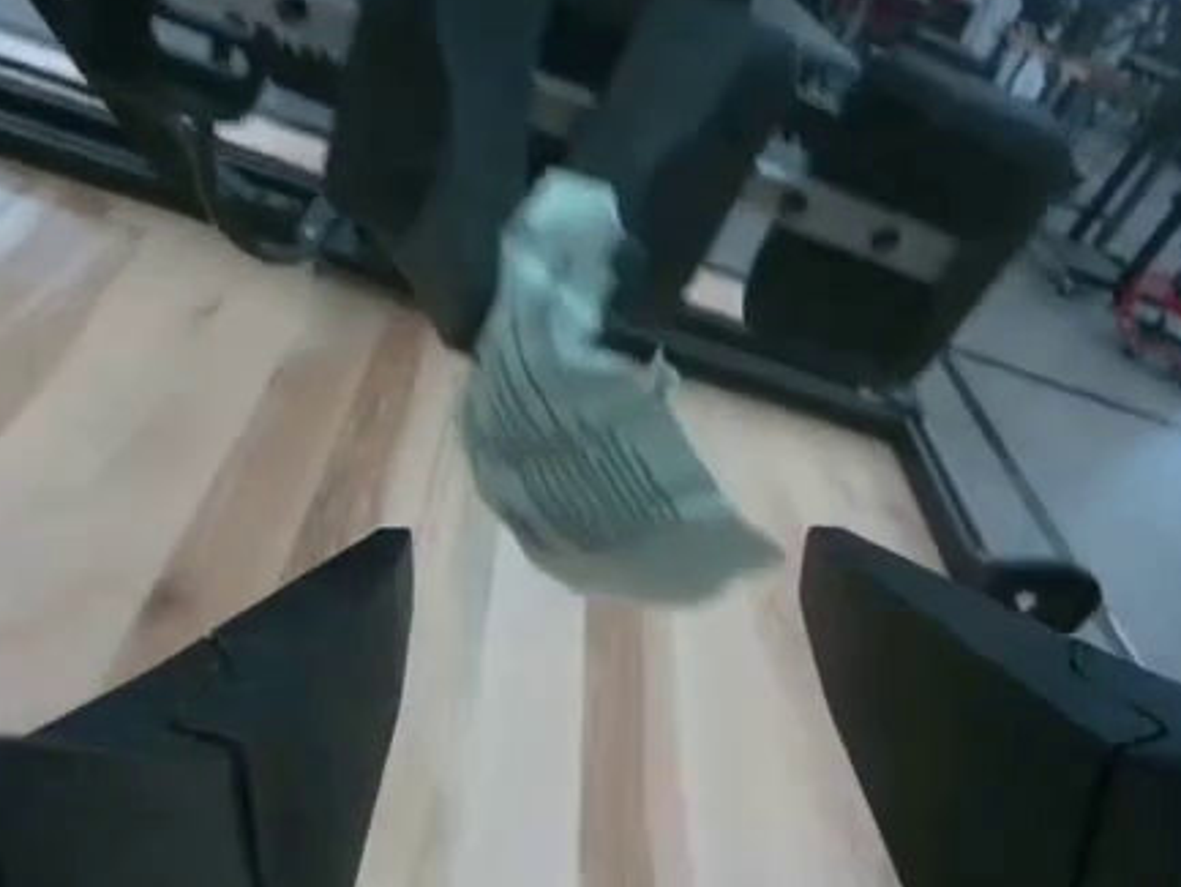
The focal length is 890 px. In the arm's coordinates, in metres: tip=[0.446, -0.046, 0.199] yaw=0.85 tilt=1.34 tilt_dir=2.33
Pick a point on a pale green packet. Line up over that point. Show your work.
Pale green packet: pixel (593, 476)
Going straight down, the gripper lands at: (611, 558)
Offset right in the picture ≈ -0.007 m
Offset up in the picture ≈ 0.002 m
Picture right, in the arm's axes = (cos(yaw), sin(yaw)) = (cos(0.85), sin(0.85)) = (0.660, 0.751)
Picture up, in the arm's axes = (-sin(yaw), cos(yaw)) = (-0.751, 0.660)
Move = offset right × picture right + offset up × picture up = -0.007 × (0.660, 0.751) + 0.002 × (-0.751, 0.660) = (-0.006, -0.004) m
Target = tip + move = (0.446, -0.046) + (-0.006, -0.004) = (0.440, -0.050) m
Length of the move = √((-0.006)² + (-0.004)²) = 0.007 m
Lined up to begin with (within 0.02 m)? 0.007 < 0.02, so yes
